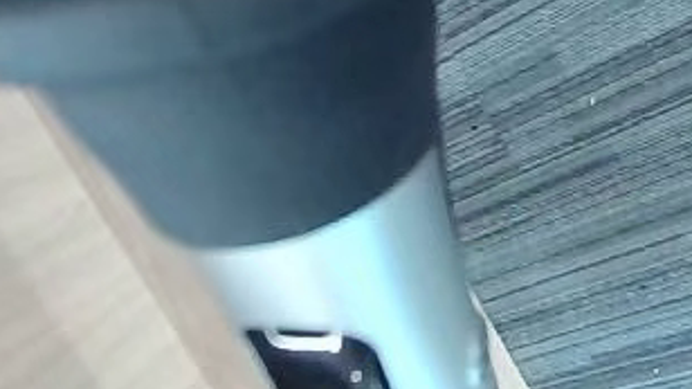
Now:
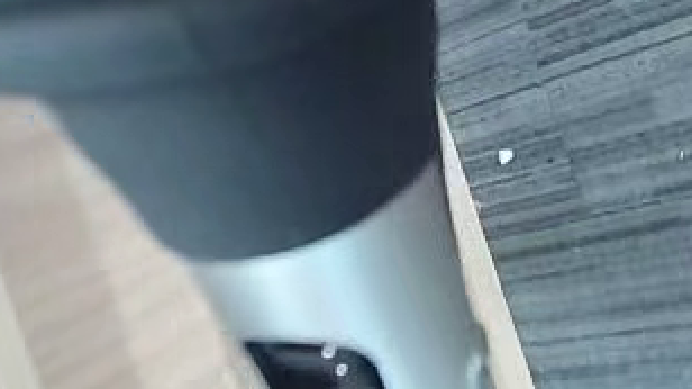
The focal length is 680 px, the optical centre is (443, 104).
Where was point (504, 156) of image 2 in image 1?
hidden
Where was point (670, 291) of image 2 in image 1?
[604, 226]
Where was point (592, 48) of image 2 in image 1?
[491, 13]
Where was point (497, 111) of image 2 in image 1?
hidden
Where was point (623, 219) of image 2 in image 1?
[550, 168]
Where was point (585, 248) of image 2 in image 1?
[521, 201]
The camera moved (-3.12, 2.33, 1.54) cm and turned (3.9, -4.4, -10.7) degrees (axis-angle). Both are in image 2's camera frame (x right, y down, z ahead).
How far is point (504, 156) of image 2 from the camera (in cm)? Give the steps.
In image 1: hidden, so can't triangulate
Depth ≈ 69.3 cm
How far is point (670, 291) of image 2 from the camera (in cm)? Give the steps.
In image 1: (604, 226)
Lens distortion: small
Corrected for the turn = (604, 226) rotated by (-3.9, 4.4, 10.7) degrees = (632, 311)
Shift in x = 632 − 670 = -38 px
Pixels from centre = 632 − 443 = 189 px
Depth = (focal length × move right − pixels from centre × move ahead) / shift = (680 × (-3.12) − 189 × 1.54) / (-38) = (-2121.6 − 291.06) / (-38) = -2412.66 / (-38) = 63.5 cm
